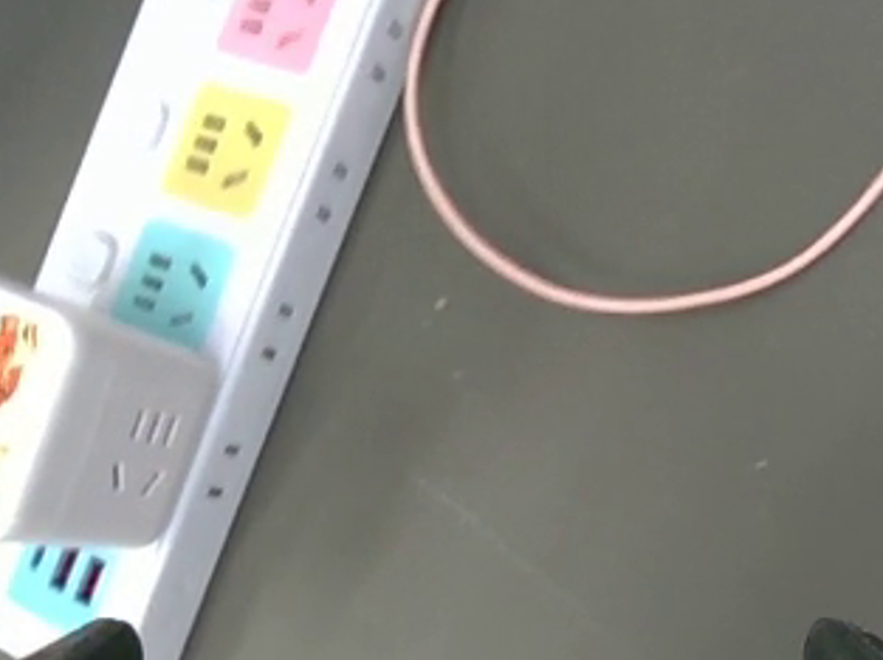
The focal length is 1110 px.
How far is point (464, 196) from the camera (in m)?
0.314
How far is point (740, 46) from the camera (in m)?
0.290
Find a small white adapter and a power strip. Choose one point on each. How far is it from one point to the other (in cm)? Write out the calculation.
Small white adapter: pixel (26, 418), depth ≈ 24.8 cm
Power strip: pixel (252, 100), depth ≈ 30.6 cm
Gap across the image ≈ 10.0 cm
Depth gap = 30.6 - 24.8 = 5.8 cm
Straight-line distance = sqrt(gap across the image^2 + depth gap^2) = sqrt(10.0^2 + 5.8^2) = 11.6 cm
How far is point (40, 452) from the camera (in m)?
0.249
